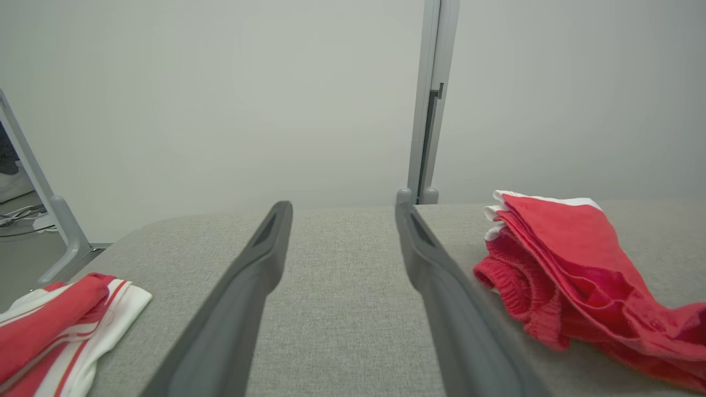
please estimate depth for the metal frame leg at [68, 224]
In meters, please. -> The metal frame leg at [68, 224] sits about 0.766 m away.
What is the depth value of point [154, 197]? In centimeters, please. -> Point [154, 197] sits about 73.6 cm away.
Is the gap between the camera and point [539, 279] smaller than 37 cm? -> Yes.
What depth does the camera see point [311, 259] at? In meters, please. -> I'd estimate 0.301 m.
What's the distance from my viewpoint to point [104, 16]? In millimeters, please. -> Looks like 529 mm.
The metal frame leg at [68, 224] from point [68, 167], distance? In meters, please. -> roughly 0.195 m
